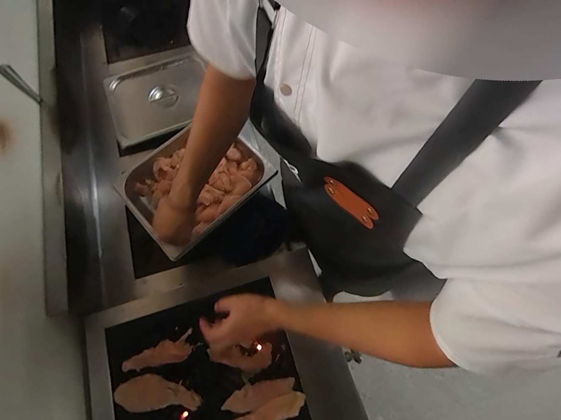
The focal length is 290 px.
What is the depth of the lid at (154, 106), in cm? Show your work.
Edge pixels: (107, 99), (205, 67)
Actual size ≈ 30.2 cm
Size in pixels = √((205 - 107)² + (99 - 67)²) = 103 px
Distance = focal length · actual size / size in pixels = 290 · 30.2 / 103 = 85.0 cm
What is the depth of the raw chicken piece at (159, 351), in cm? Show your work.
Edge pixels: (121, 365), (191, 332)
Actual size ≈ 15.7 cm
Size in pixels = √((191 - 121)² + (365 - 332)²) = 77 px
Distance = focal length · actual size / size in pixels = 290 · 15.7 / 77 = 59.1 cm
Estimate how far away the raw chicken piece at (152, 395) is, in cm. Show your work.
Edge pixels: (114, 399), (200, 397)
Actual size ≈ 17.1 cm
Size in pixels = √((200 - 114)² + (399 - 397)²) = 86 px
Distance = focal length · actual size / size in pixels = 290 · 17.1 / 86 = 57.7 cm
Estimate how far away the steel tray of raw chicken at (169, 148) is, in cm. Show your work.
Edge pixels: (143, 227), (245, 139)
Actual size ≈ 33.6 cm
Size in pixels = √((245 - 143)² + (227 - 139)²) = 135 px
Distance = focal length · actual size / size in pixels = 290 · 33.6 / 135 = 72.2 cm
